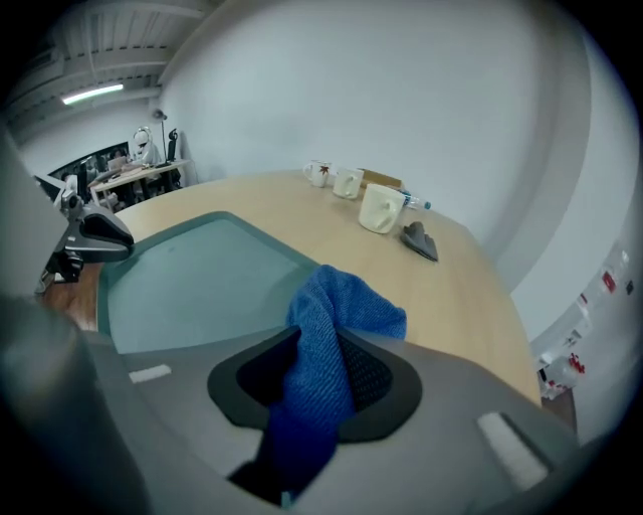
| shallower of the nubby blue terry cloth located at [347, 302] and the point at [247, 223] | The nubby blue terry cloth located at [347, 302]. |
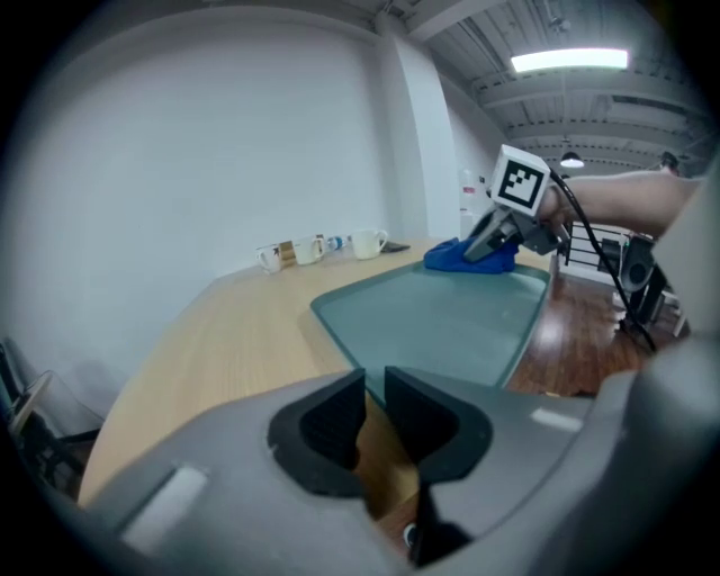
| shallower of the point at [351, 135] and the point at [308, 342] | The point at [308, 342]. |
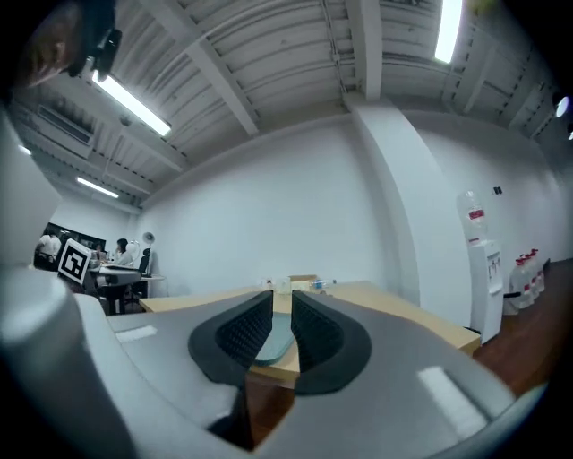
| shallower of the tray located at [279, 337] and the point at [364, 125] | The tray located at [279, 337]. |
